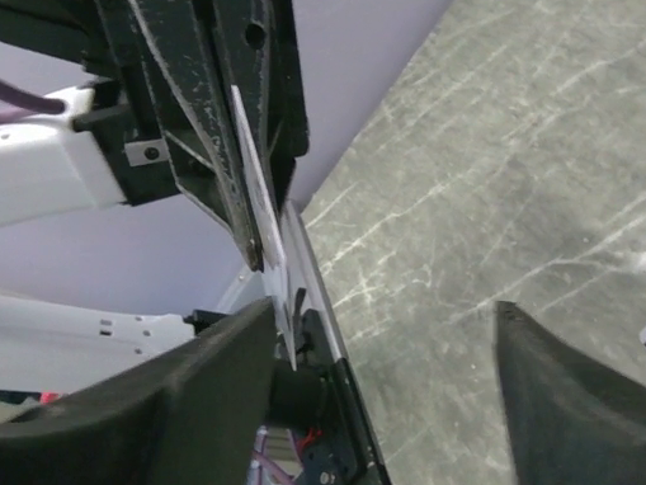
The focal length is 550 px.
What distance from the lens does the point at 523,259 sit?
0.399 metres

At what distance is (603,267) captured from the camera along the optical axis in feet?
1.115

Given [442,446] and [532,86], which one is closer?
[442,446]

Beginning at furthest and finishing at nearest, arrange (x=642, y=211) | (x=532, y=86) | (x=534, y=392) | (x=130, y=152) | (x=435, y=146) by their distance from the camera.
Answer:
1. (x=435, y=146)
2. (x=532, y=86)
3. (x=642, y=211)
4. (x=130, y=152)
5. (x=534, y=392)

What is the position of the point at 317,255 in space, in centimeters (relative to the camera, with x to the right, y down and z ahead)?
(-0.3, 1.6, 65.9)

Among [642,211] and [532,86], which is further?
[532,86]

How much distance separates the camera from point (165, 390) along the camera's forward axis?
89 mm

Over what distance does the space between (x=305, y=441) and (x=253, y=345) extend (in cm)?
43.4

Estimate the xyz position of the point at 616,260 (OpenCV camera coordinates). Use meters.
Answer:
(0.190, 0.012, 0.334)

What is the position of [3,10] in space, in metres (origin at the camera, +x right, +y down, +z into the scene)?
(-0.145, -0.107, 0.276)

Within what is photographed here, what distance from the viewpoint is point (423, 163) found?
0.543 meters

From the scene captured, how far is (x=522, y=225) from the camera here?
409 mm

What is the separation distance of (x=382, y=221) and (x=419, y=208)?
5.6 cm

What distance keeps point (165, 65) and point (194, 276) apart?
63.5cm

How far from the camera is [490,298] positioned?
1.355 feet

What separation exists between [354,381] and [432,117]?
275 millimetres

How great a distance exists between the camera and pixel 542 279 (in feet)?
1.240

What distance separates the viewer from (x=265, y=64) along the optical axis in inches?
7.93

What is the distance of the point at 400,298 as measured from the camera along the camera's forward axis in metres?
0.505

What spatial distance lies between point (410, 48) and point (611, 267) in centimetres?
39.5

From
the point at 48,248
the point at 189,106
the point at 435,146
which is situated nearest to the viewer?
the point at 189,106

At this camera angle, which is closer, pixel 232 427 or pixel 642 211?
pixel 232 427

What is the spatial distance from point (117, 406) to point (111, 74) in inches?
10.28
